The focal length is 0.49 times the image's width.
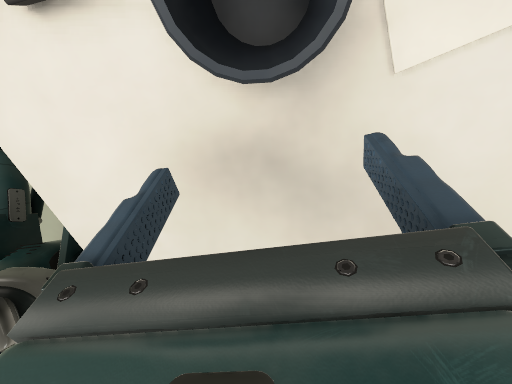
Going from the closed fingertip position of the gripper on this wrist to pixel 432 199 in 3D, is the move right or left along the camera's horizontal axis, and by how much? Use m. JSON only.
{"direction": "right", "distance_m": 0.054}

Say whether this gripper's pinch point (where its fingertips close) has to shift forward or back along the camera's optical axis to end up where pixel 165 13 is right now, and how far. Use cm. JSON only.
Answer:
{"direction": "back", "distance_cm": 4.0}

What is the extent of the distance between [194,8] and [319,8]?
0.231 ft

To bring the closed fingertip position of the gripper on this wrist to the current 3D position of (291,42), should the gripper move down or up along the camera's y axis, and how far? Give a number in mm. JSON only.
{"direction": "up", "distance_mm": 79}

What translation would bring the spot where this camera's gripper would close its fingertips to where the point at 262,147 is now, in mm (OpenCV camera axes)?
(2, -31, 118)

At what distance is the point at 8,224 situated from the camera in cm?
58.6

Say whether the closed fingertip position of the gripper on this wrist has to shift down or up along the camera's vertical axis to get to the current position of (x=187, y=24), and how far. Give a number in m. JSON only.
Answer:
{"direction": "up", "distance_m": 0.068}

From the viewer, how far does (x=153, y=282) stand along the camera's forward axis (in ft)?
0.215

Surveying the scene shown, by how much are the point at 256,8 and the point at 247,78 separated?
114 millimetres

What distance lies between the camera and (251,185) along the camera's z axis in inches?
11.70

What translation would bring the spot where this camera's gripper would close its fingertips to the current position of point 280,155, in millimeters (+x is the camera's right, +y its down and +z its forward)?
(21, -24, 122)

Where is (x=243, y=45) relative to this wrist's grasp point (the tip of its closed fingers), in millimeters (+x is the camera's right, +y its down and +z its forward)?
(-14, -96, 46)

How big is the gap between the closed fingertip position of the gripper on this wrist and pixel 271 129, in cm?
11.7

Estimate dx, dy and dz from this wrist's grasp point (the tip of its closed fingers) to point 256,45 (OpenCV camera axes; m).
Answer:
(-0.004, -0.105, 0.062)

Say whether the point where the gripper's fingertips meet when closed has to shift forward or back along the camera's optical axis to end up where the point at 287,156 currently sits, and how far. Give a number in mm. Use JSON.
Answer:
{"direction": "forward", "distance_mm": 122}

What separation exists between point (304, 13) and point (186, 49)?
12.7 centimetres

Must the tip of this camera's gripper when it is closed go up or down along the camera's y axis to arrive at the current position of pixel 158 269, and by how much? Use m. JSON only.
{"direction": "down", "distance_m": 0.035}

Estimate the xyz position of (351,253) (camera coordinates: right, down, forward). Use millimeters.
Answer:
(22, 14, 61)

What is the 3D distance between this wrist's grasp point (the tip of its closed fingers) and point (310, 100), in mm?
122

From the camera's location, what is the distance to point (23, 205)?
0.618 meters
